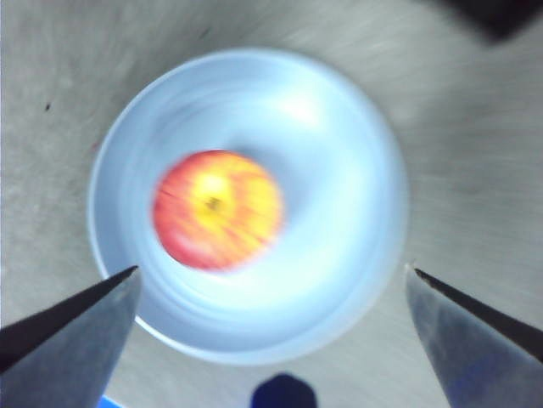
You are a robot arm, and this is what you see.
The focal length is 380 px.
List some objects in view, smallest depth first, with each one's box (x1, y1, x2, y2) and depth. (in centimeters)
- red yellow apple: [153, 150, 283, 270]; 19.1 cm
- light blue bowl: [88, 49, 408, 365]; 27.1 cm

